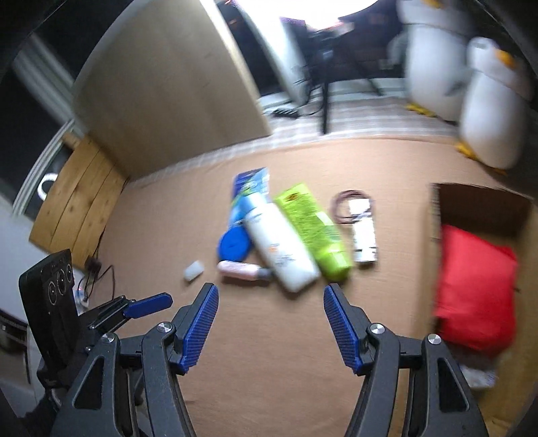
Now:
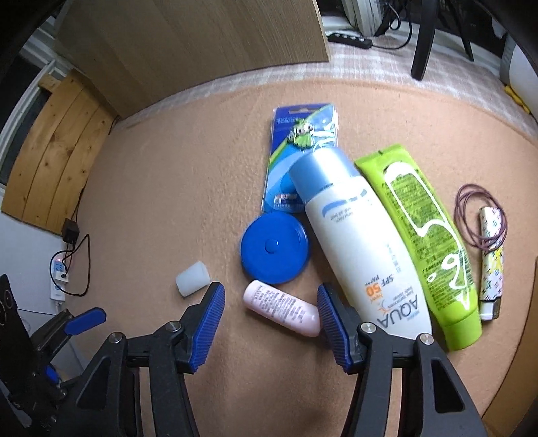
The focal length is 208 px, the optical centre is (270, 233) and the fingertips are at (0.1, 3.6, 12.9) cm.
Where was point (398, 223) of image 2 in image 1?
[293, 221]
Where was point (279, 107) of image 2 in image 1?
[239, 173]
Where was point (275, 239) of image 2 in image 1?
[233, 239]
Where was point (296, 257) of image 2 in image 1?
[244, 246]
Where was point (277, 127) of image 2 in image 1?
[236, 186]
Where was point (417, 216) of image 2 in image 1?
[303, 215]
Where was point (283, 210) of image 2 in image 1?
[238, 227]
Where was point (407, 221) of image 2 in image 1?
[297, 219]
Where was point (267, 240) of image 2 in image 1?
[229, 241]
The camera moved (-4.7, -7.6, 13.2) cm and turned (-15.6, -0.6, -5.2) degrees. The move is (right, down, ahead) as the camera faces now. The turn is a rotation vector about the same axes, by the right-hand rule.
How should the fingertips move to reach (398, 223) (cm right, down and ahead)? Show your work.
In image 1: (293, 221)
Lens distortion: too large to triangulate
Depth by eye ≈ 11.7 cm
Right of the camera ≈ 8.4 cm
Down from the camera ≈ -0.7 cm
From the fingertips = (right, down, depth) - fingertips = (8.4, -0.7, 11.7) - (0.1, 3.6, 12.9) = (8.3, -4.3, -1.2) cm
If I closed now, would that point be between the fingertips? no
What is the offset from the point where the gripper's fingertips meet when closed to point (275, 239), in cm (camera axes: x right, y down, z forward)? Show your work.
In image 1: (233, 239)
Lens distortion: small
With the camera's turn undone = (233, 239) rotated by (15.6, 0.6, 5.2) degrees = (236, 178)
Shift in y = 178 - 239 = -61 px
Pixels from centre = 178 - 233 = -55 px
Depth = (focal length × move down - pixels from centre × move ahead) / shift = (208 × (-7.6) - (-55) × 13.2) / (-61) = (-1580.8 - (-726)) / (-61) = -854.8 / (-61) = 14.0 cm
Right of the camera = (x - centre x) × depth / focal length = (275 - 270) × 14.0 / 208 = 0.3 cm
Down from the camera = (y - centre y) × depth / focal length = (239 - 233) × 14.0 / 208 = 0.4 cm
From the fingertips = (right, down, depth) - fingertips = (0.3, 0.4, 14.0) - (0.1, 3.6, 12.9) = (0.2, -3.2, 1.1) cm
If I closed now, would that point be between the fingertips? no
